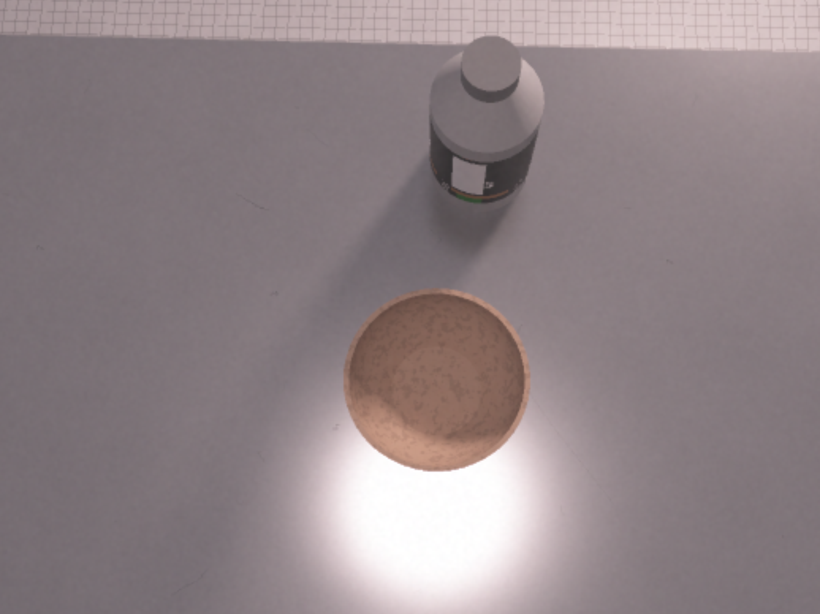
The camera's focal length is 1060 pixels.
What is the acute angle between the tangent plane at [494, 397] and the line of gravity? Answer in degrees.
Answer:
42
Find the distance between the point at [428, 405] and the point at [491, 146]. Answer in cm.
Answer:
16
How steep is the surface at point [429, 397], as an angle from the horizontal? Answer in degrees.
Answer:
0
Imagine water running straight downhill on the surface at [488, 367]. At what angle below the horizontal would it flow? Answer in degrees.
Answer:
47
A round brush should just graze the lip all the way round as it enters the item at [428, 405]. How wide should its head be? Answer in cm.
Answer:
10
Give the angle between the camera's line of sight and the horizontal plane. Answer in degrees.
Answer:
75
